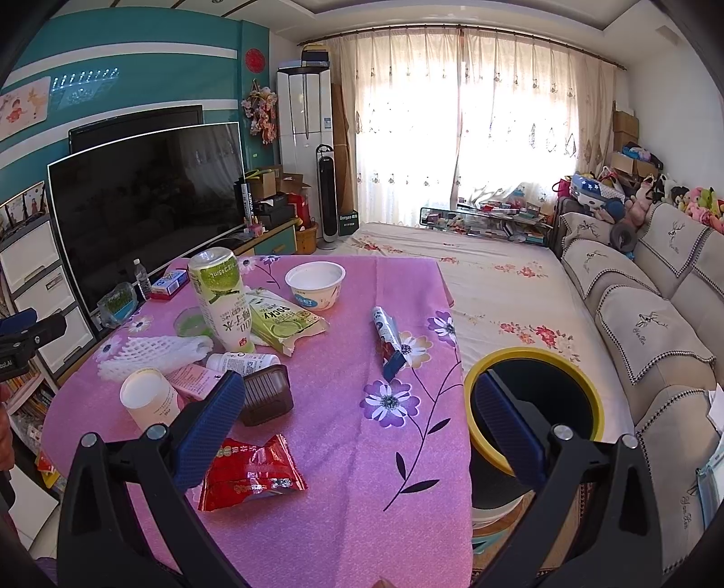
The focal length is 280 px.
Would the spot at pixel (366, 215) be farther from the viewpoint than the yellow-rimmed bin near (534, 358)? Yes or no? Yes.
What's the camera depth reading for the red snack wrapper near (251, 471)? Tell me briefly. It's about 0.6 feet away.
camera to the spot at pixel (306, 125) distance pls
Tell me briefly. Somewhere near 7.2 feet.
